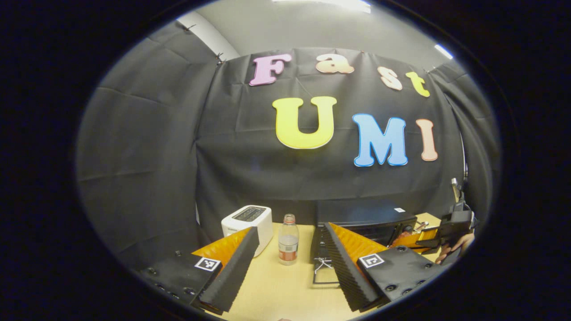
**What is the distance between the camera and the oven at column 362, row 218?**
Depth: 37.2 cm.

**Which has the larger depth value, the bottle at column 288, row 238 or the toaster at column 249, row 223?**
That would be the toaster.

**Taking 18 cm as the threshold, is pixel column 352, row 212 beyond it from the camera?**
yes

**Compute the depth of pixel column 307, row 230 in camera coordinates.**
It's 65.2 cm away.

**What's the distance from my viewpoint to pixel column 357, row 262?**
Looks like 6.3 cm.

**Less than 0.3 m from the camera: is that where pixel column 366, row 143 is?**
no

